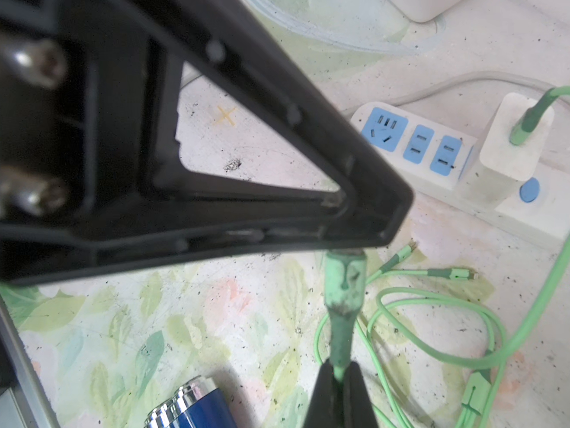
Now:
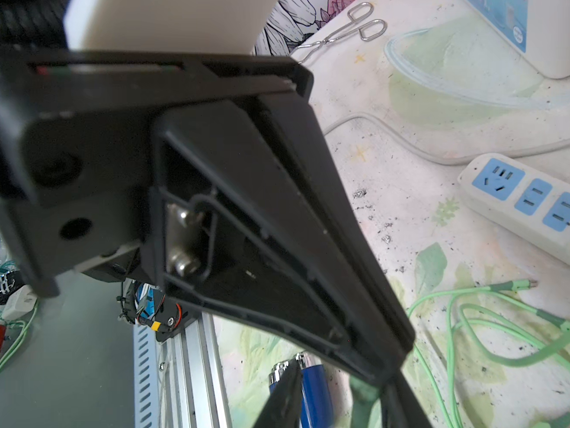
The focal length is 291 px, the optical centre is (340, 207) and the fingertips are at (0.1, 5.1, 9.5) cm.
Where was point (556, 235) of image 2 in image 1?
[443, 179]
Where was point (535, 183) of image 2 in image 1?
[418, 129]
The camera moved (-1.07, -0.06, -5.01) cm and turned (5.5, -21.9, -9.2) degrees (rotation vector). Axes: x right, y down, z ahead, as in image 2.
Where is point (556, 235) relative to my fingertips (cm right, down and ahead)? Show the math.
Same point in image 1: (443, 179)
Lens distortion: small
Without the rotation = (443, 179) rotated by (-5.5, 21.9, 9.2) degrees = (597, 235)
Disparity in x = 597 − 556 = 41 px
Pixels from centre = 597 − 340 = 257 px
Depth = (focal length × move right − pixels from centre × move ahead) ÷ disparity = (291 × (-1.07) − 257 × (-5.01)) ÷ 41 = (-311.37 − (-1287.57)) ÷ 41 = 976.2 ÷ 41 = 23.8 cm
Right of the camera ≈ 17.7 cm
Down from the camera ≈ 2.1 cm
Offset = (right, down, depth) − fingertips = (17.7, 2.1, 23.8) − (0.1, 5.1, 9.5) = (17.6, -3.0, 14.3) cm
Would closing now pinch that exact spot? no
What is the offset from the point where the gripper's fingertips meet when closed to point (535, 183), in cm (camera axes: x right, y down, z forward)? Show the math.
Same point in image 1: (418, 129)
Lens distortion: small
Without the rotation = (418, 129) rotated by (-5.5, 21.9, 9.2) degrees = (567, 171)
Disparity in x = 567 − 535 = 32 px
Pixels from centre = 567 − 340 = 227 px
Depth = (focal length × move right − pixels from centre × move ahead) ÷ disparity = (291 × (-1.07) − 227 × (-5.01)) ÷ 32 = (-311.37 − (-1137.27)) ÷ 32 = 825.9 ÷ 32 = 25.8 cm
Right of the camera = (x − centre x) × depth ÷ focal length = (535 − 340) × 25.8 ÷ 291 = 17.3 cm
Down from the camera = (y − centre y) × depth ÷ focal length = (183 − 207) × 25.8 ÷ 291 = -2.1 cm
Offset = (right, down, depth) − fingertips = (17.3, -2.1, 25.8) − (0.1, 5.1, 9.5) = (17.2, -7.2, 16.3) cm
Would closing now pinch that exact spot? no
